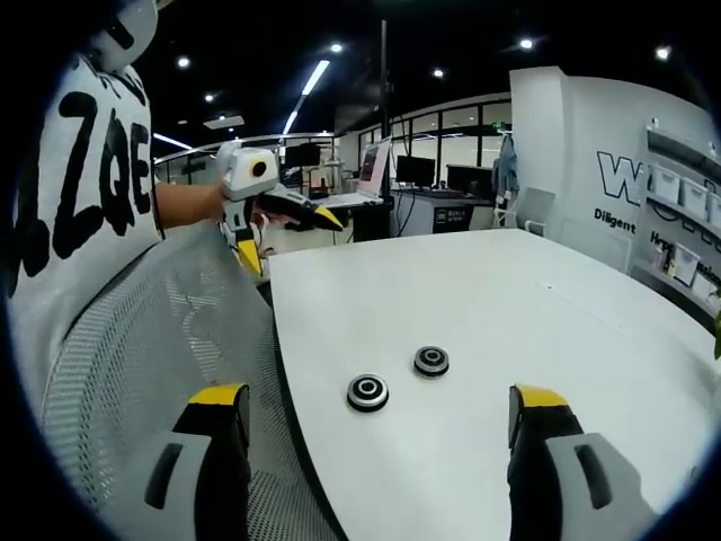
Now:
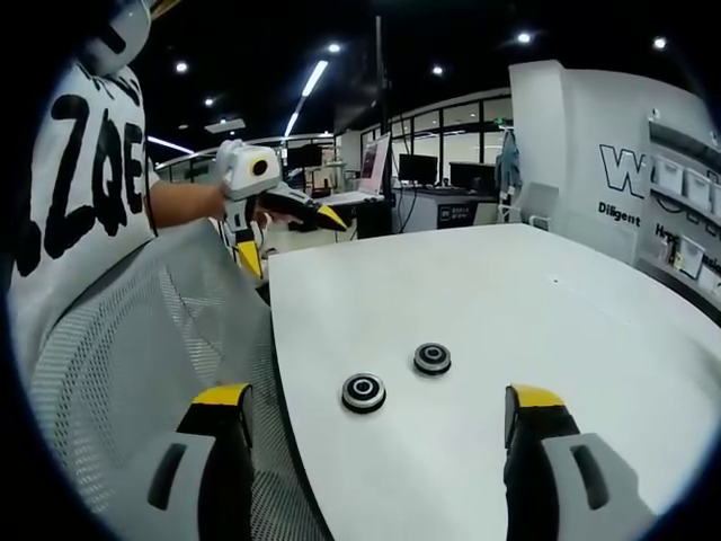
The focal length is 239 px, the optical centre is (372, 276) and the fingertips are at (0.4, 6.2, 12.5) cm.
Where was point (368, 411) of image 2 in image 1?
[372, 410]
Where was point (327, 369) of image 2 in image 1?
[329, 369]
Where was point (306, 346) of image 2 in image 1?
[308, 347]
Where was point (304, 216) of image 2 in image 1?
[301, 217]
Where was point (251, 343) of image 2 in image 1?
[254, 343]
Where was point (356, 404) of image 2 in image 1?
[361, 403]
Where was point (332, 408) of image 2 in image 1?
[339, 407]
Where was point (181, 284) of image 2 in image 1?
[187, 284]
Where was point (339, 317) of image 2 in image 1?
[340, 319]
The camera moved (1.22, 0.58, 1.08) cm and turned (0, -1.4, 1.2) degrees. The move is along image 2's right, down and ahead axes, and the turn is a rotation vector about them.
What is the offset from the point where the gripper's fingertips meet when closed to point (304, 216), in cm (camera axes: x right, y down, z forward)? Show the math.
Match in image 1: (301, 217)
Lens distortion: small
With the camera's turn undone = (301, 217) rotated by (0, 1.4, -1.2) degrees = (306, 219)
Disparity in y = 219 - 216 = 3 px, too small to triangulate
Estimated depth: about 30.0 cm
Right of the camera: about -8.9 cm
Down from the camera: about -7.9 cm
Offset = (right, down, depth) - fingertips = (-8.9, -7.9, 30.0) - (0.4, 6.2, 12.5) = (-9.3, -14.1, 17.5) cm
Between the fingers? no
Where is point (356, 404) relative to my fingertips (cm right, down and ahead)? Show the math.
Match in image 1: (361, 403)
Lens distortion: small
With the camera's turn undone = (361, 403) rotated by (0, 1.4, -1.2) degrees = (370, 403)
Disparity in x = 370 - 356 = 14 px
Pixels from centre = 370 - 372 = -2 px
Depth = (focal length * move right - pixels from centre * move ahead) / disparity = (239 * 1.22 - (-2) * 1.08) / 14 = (291.58 - (-2.16)) / 14 = 293.74 / 14 = 21.0 cm
Right of the camera: about -1.5 cm
Down from the camera: about 12.5 cm
Offset = (right, down, depth) - fingertips = (-1.5, 12.5, 21.0) - (0.4, 6.2, 12.5) = (-1.9, 6.3, 8.5) cm
Between the fingers? no
